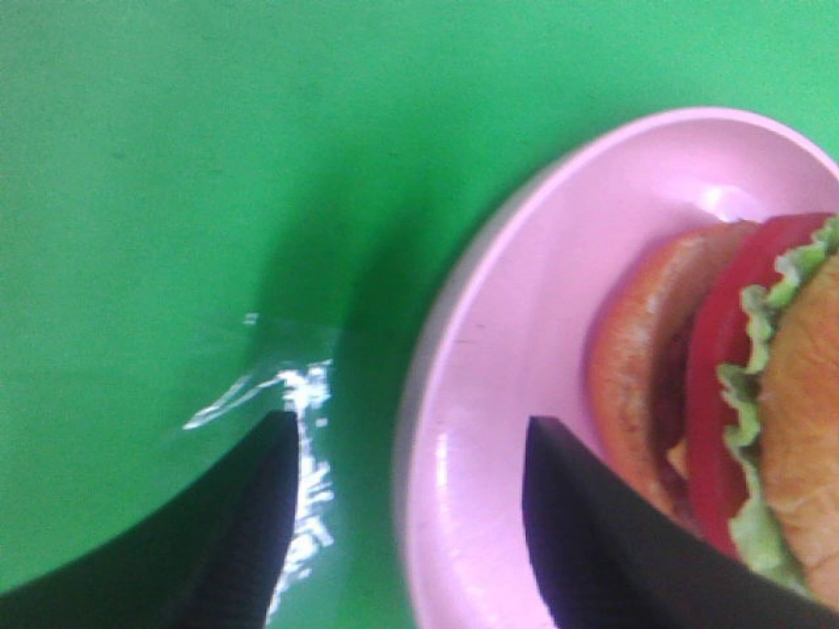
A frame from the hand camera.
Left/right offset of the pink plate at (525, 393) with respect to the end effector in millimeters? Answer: Right: 33mm.
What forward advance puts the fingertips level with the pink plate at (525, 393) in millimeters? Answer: Approximately 71mm.
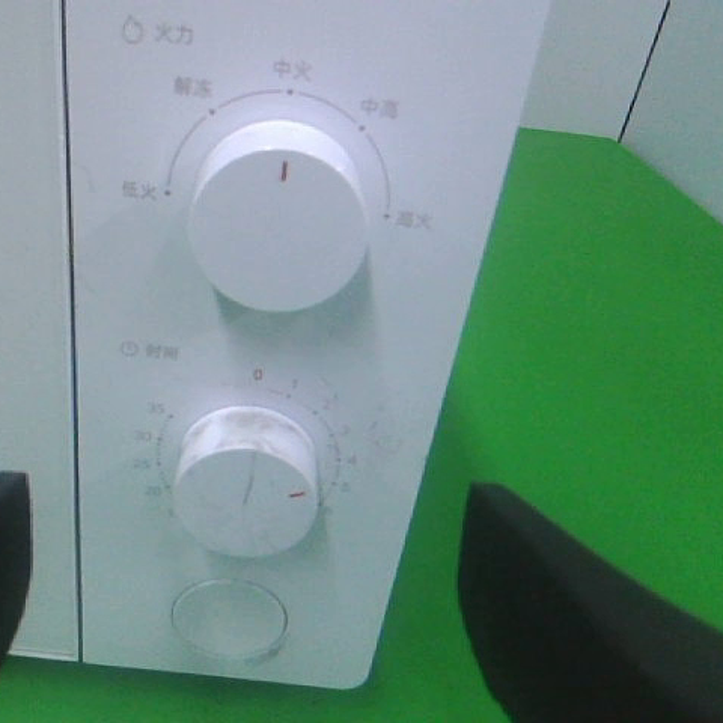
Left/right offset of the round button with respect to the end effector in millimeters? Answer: Left: 7mm.
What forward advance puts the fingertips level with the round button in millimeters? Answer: Approximately 82mm.
